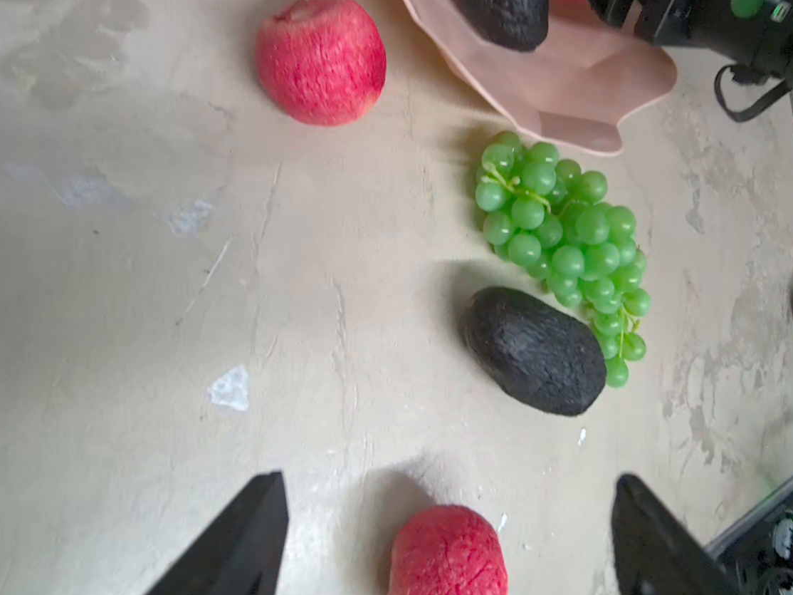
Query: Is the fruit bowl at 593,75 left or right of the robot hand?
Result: right
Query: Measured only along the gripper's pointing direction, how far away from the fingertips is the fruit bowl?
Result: about 11.1 in
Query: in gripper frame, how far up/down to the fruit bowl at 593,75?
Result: 1.1 in up
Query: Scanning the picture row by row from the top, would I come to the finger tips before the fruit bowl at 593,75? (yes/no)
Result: no
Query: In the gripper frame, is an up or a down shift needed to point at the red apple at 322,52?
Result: up
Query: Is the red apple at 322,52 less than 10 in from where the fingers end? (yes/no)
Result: yes
